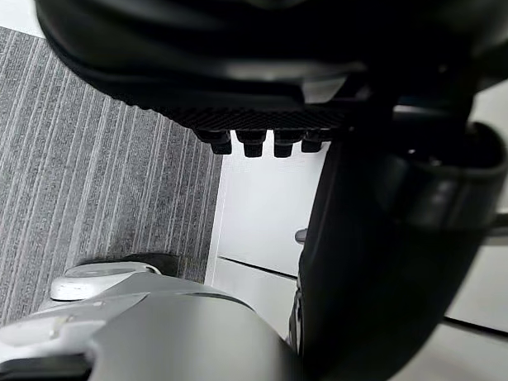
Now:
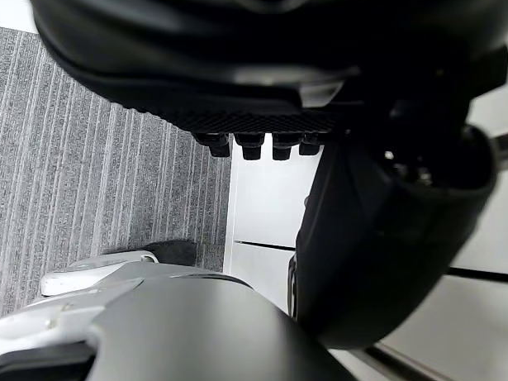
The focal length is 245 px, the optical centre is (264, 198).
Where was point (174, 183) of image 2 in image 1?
[160, 193]
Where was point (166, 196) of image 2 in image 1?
[151, 206]
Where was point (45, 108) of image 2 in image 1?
[32, 110]
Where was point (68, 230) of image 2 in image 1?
[45, 237]
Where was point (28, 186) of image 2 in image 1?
[6, 188]
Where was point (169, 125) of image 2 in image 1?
[161, 134]
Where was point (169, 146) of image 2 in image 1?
[158, 157]
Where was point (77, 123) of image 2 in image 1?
[64, 127]
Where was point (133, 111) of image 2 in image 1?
[124, 119]
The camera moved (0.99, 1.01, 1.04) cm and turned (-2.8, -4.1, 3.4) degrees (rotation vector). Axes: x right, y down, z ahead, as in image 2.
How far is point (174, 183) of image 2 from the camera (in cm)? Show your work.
Same point in image 1: (160, 193)
Lens distortion: small
Corrected for the turn = (160, 193) rotated by (2.8, 4.1, -3.4) degrees = (180, 187)
Parallax in x = 180 − 174 = 6 px, too small to triangulate
Estimated depth ≈ 56.6 cm
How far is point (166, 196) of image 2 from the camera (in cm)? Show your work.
Same point in image 1: (151, 206)
Lens distortion: small
Corrected for the turn = (151, 206) rotated by (2.8, 4.1, -3.4) degrees = (172, 200)
Parallax in x = 172 − 166 = 6 px, too small to triangulate
Estimated depth ≈ 55.7 cm
